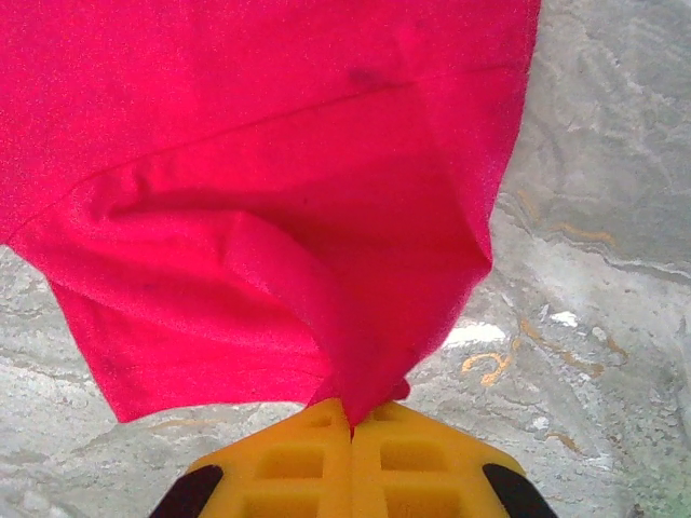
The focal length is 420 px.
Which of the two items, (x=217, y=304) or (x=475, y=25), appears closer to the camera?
(x=475, y=25)

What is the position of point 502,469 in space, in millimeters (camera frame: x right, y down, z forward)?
(23, 31, 61)

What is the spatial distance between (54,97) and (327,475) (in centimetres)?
18.4

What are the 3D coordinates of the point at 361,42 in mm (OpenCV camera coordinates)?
(5, -73, 141)

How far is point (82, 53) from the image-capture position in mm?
161

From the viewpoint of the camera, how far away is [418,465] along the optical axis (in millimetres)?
72

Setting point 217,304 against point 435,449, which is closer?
point 435,449

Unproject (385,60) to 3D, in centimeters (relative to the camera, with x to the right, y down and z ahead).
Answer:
(1.3, -6.7, 14.2)

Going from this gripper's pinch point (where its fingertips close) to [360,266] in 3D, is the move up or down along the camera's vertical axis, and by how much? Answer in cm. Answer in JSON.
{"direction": "up", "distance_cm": 3.3}

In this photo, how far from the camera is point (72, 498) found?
212 millimetres

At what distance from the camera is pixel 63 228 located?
176 mm

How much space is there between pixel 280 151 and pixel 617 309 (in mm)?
133

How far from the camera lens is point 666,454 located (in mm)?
154

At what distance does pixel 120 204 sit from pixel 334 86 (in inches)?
3.85

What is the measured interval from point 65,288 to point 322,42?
149 mm

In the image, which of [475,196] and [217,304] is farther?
[217,304]

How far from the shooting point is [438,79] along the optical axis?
14.1cm

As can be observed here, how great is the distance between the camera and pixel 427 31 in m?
0.137

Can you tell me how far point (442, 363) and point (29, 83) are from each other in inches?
7.77

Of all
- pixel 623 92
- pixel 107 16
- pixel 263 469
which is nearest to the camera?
pixel 263 469

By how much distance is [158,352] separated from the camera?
18.1 cm

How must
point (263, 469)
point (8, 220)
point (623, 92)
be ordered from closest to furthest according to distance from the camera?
1. point (263, 469)
2. point (623, 92)
3. point (8, 220)

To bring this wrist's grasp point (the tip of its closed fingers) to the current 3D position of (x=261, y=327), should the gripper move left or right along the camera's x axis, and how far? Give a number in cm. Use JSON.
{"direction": "left", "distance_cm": 3.4}

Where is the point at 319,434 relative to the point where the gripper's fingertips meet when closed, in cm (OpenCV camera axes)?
(-0.6, -0.5, -2.0)

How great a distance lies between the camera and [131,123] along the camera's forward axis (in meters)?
0.164

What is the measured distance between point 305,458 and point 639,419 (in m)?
0.143

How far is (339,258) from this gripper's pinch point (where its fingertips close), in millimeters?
74
